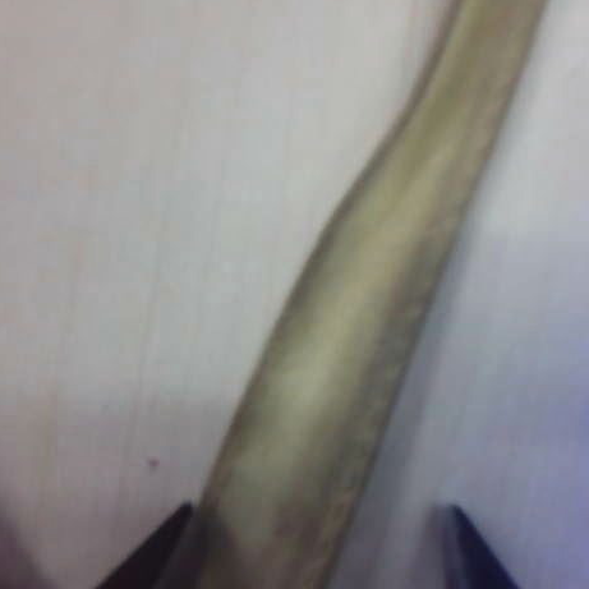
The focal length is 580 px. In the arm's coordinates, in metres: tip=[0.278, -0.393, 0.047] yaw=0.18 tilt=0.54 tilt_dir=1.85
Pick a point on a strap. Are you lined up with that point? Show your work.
Strap: pixel (377, 270)
Going straight down, the gripper lands at: (319, 513)
Gap right in the picture ≈ 0.009 m
Gap up in the picture ≈ 0.041 m
Picture right, in the arm's axes = (cos(yaw), sin(yaw)) = (cos(0.18), sin(0.18)) = (0.984, 0.179)
Picture up, in the arm's axes = (-sin(yaw), cos(yaw)) = (-0.179, 0.984)
Move = gap right × picture right + gap up × picture up = 0.009 × (0.984, 0.179) + 0.041 × (-0.179, 0.984) = (0.002, 0.042) m
Goal = tip + move = (0.278, -0.393) + (0.002, 0.042) = (0.280, -0.351) m
Length of the move = √(0.002² + 0.042²) = 0.042 m
Lined up (within 0.02 m)? 0.042 ≥ 0.02, so no
